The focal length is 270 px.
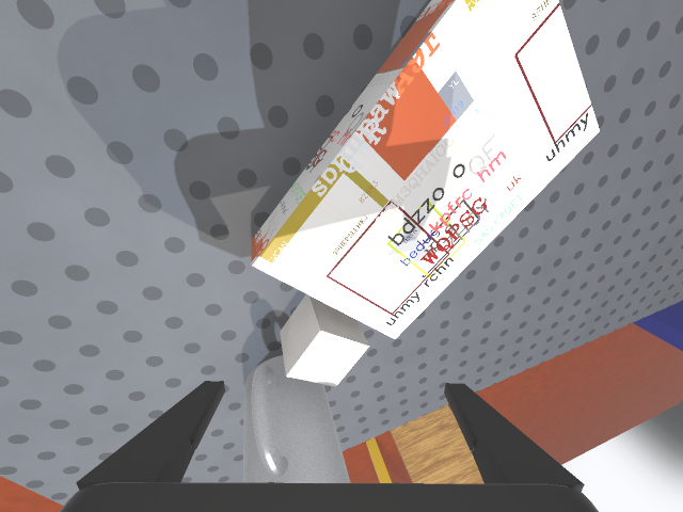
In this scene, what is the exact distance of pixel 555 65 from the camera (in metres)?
0.148

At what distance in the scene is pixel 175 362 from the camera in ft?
0.689

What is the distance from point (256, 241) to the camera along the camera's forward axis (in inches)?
6.67

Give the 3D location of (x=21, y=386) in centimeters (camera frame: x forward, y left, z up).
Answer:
(18.3, 21.8, -8.9)

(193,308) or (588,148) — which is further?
(588,148)

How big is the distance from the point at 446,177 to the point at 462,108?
0.120 ft

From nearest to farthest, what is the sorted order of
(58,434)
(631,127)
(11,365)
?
(11,365), (58,434), (631,127)

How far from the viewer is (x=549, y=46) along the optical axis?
14.2 cm

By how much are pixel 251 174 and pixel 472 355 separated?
32.6 cm

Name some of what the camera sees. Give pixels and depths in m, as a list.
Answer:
- box [432,160]: 0.153 m
- cube [320,342]: 0.183 m
- mug [291,429]: 0.185 m

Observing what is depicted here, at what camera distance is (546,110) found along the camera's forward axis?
16.0 centimetres

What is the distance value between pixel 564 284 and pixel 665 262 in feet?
0.609

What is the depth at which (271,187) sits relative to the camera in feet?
0.555

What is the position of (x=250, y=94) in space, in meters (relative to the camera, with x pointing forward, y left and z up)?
(0.144, 0.049, 0.086)

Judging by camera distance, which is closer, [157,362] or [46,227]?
[46,227]

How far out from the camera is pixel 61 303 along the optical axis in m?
0.165

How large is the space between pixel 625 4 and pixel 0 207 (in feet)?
1.291

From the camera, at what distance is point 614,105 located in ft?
0.711
